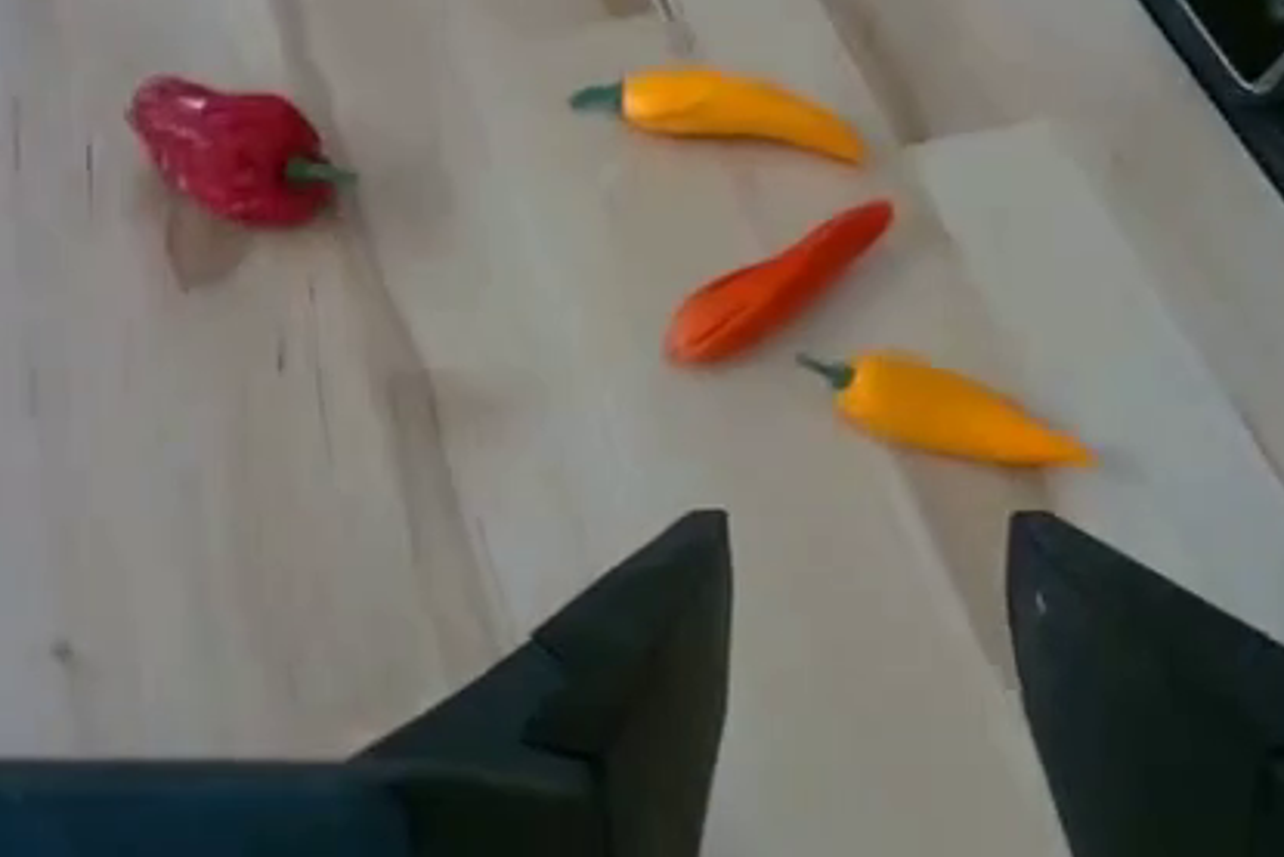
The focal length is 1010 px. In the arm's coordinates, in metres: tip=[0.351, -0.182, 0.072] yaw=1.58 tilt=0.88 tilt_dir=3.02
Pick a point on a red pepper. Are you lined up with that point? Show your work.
Red pepper: pixel (227, 150)
Spot straight below the gripper: (777, 721)
Gap right in the picture ≈ -0.112 m
Gap up in the picture ≈ 0.100 m
Picture right, in the arm's axes = (cos(yaw), sin(yaw)) = (cos(1.58), sin(1.58)) = (-0.009, 1.000)
Picture up, in the arm's axes = (-sin(yaw), cos(yaw)) = (-1.000, -0.009)
Move = gap right × picture right + gap up × picture up = -0.112 × (-0.009, 1.000) + 0.100 × (-1.000, -0.009) = (-0.099, -0.113) m
Target = tip + move = (0.351, -0.182) + (-0.099, -0.113) = (0.252, -0.295) m
Length of the move = √((-0.099)² + (-0.113)²) = 0.150 m
Lined up (within 0.02 m)? 0.150 ≥ 0.02, so no
